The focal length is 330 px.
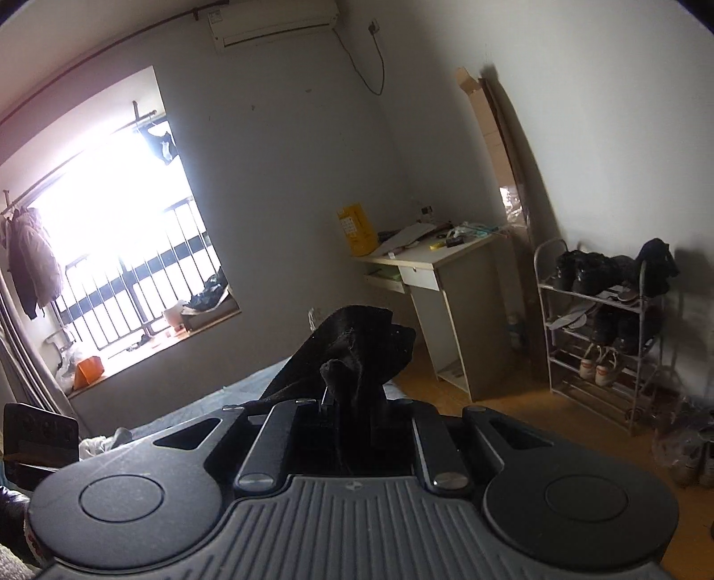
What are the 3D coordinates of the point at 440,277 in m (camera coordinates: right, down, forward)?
(0.297, -0.105, 1.163)

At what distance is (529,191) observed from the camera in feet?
3.53

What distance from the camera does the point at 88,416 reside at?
1517 millimetres

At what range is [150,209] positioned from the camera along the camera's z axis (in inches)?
80.52

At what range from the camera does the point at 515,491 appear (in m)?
0.05

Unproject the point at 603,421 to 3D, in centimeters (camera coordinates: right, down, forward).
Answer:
(90.2, 41.7, 93.6)

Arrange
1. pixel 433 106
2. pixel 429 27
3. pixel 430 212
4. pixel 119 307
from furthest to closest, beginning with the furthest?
pixel 119 307 > pixel 430 212 > pixel 433 106 > pixel 429 27

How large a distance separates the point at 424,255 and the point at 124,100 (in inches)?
81.18

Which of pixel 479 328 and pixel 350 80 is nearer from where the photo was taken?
pixel 479 328

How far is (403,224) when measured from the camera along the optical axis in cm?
181.7

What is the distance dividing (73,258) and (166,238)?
0.82 m

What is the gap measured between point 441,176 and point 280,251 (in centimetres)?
90.0

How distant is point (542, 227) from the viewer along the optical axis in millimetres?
1088

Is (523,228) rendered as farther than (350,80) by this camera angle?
No

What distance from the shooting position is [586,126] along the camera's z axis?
0.74 m

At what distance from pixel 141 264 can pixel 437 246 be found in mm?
2117

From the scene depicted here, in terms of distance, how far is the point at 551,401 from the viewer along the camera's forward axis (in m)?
1.16
